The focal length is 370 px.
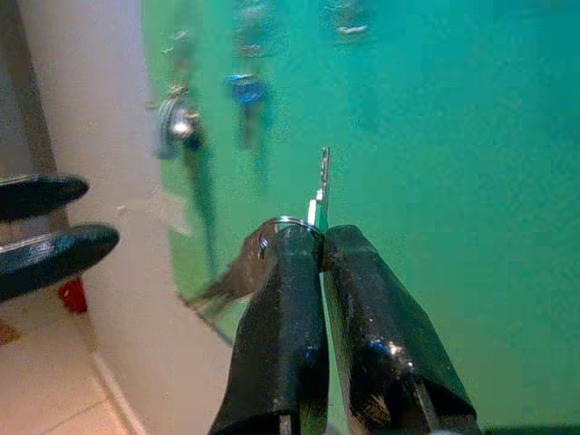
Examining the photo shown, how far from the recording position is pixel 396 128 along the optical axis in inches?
7.10

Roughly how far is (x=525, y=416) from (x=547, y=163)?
11.6 centimetres

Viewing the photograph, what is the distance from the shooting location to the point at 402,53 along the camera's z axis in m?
0.168

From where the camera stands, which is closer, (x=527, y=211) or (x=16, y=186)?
(x=527, y=211)

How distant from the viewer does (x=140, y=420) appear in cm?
85.4

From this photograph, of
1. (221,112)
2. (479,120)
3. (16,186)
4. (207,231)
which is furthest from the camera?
(207,231)

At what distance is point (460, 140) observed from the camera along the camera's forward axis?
0.159 metres

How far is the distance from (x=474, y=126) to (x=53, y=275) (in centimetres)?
20.1

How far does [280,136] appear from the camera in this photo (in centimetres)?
24.2

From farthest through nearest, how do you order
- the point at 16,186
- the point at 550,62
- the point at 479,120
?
1. the point at 16,186
2. the point at 479,120
3. the point at 550,62

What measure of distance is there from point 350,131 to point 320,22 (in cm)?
6.1

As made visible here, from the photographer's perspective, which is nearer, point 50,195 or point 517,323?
point 517,323

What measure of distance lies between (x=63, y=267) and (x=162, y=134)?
0.502 ft

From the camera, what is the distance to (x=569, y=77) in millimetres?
127

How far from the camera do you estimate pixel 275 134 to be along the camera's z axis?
24.5 cm

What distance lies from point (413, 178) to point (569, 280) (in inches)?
2.96

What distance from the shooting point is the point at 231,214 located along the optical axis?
31.1cm

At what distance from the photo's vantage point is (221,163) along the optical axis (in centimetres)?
30.2

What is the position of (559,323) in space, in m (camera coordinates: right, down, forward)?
(0.109, 0.044, 0.148)

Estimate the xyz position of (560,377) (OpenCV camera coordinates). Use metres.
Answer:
(0.113, 0.068, 0.152)

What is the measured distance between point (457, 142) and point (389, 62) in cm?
5.1

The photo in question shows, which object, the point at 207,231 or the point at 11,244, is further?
the point at 207,231

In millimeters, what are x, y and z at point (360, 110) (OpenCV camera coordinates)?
(37, -55, 193)
